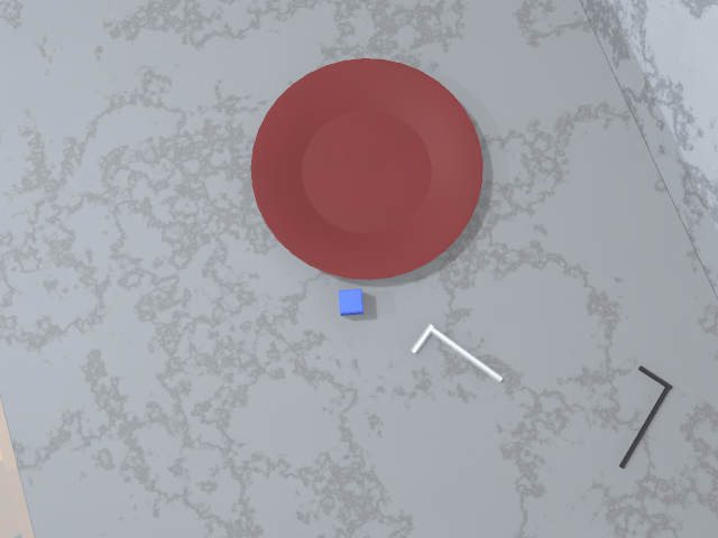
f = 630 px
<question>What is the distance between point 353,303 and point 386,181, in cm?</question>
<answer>12.4 cm</answer>
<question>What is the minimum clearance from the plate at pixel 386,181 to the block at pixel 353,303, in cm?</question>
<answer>0.9 cm</answer>
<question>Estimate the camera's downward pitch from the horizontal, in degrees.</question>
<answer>80°</answer>
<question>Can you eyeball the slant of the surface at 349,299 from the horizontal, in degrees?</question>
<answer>0°</answer>
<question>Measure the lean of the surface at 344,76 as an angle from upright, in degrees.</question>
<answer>74°</answer>
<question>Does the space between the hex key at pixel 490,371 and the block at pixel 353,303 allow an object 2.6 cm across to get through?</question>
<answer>yes</answer>
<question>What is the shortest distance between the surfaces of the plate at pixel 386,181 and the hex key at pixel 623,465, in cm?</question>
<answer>20.0 cm</answer>
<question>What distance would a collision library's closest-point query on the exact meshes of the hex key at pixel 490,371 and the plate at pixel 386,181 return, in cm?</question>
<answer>5.1 cm</answer>
